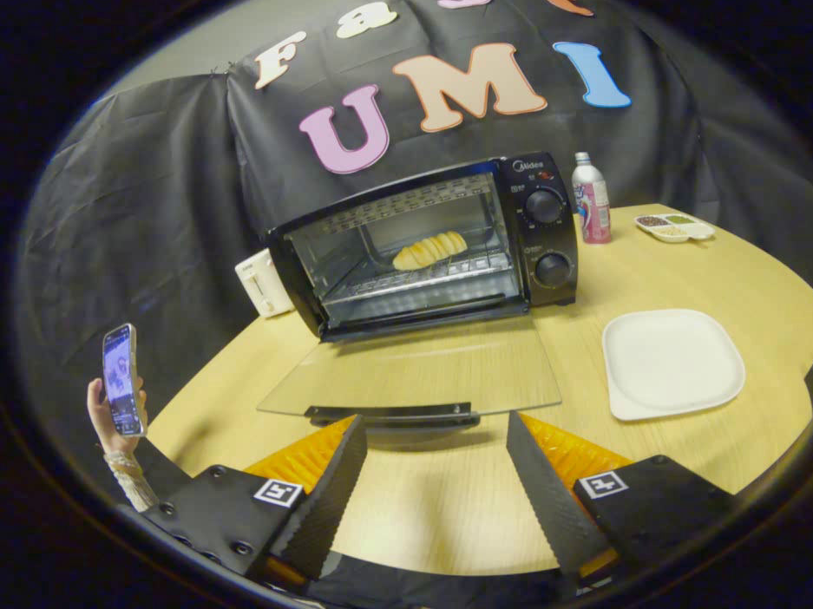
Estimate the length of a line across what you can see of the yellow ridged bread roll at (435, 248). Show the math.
True size: about 10.4 cm
Edge pixels: (393, 265), (463, 238)
Apparent size = sqrt((463 - 393)^2 + (265 - 238)^2) = 75 px
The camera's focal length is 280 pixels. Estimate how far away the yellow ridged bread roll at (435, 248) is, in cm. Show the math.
Depth = focal length * true size / apparent size = 280 * 10.4 / 75 = 38.8 cm
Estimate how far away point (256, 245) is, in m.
0.880
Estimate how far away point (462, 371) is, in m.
0.276
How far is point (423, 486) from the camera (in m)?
0.168
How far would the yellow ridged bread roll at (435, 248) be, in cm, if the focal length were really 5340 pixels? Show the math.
Depth = focal length * true size / apparent size = 5340 * 10.4 / 75 = 740.5 cm
